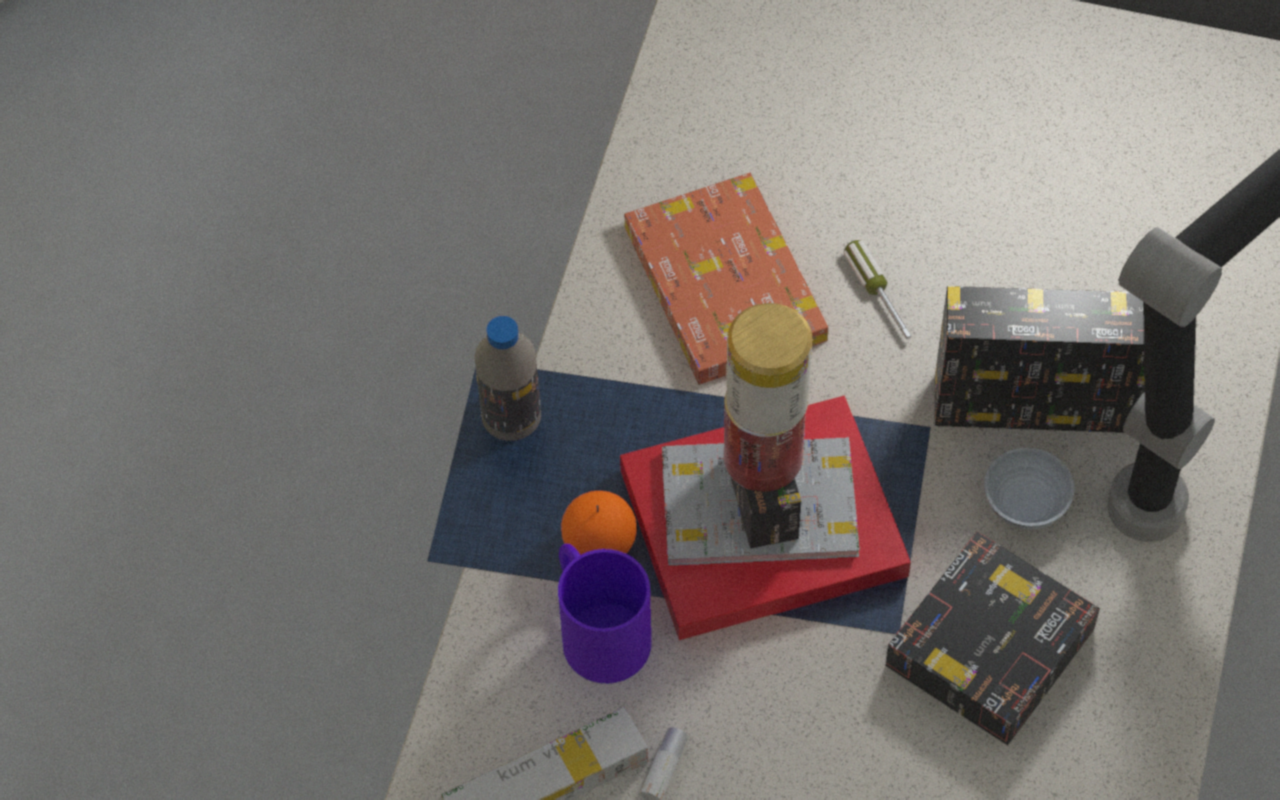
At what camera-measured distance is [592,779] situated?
262.8cm

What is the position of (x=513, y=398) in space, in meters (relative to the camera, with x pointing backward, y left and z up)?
(-2.774, 0.122, 0.001)

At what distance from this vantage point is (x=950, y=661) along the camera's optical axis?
8.719 ft

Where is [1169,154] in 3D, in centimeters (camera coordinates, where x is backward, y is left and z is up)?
(-300.9, -55.6, 25.8)

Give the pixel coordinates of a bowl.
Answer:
(1029, 488)

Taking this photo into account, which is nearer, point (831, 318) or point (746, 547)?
point (746, 547)

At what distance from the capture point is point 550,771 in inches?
103.15

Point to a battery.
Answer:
[664, 764]

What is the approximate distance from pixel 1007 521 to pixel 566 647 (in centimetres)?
44.2

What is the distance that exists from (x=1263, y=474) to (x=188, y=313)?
1388 mm

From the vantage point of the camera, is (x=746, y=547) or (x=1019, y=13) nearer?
(x=746, y=547)

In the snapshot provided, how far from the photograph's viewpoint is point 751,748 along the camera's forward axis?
2666mm

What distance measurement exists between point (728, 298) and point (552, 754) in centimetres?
53.0

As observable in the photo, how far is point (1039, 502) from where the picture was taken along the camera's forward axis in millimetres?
2791

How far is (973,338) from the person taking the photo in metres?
2.702

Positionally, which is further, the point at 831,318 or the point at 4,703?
the point at 4,703

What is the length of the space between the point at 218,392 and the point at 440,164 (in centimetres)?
44.7

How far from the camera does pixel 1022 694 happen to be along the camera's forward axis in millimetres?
2639

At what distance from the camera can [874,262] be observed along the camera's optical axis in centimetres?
291.8
